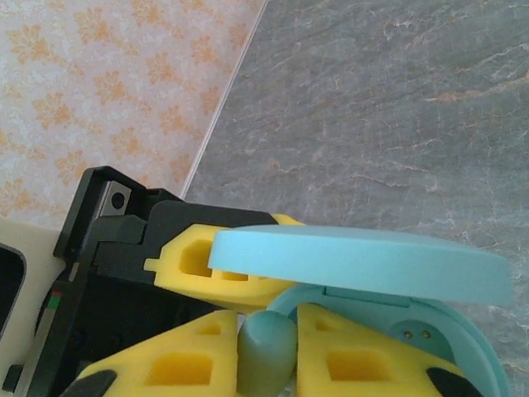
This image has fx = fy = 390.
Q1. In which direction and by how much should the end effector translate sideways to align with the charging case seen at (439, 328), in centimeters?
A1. 3.6 to the right

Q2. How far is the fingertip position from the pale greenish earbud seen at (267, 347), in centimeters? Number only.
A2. 1.7

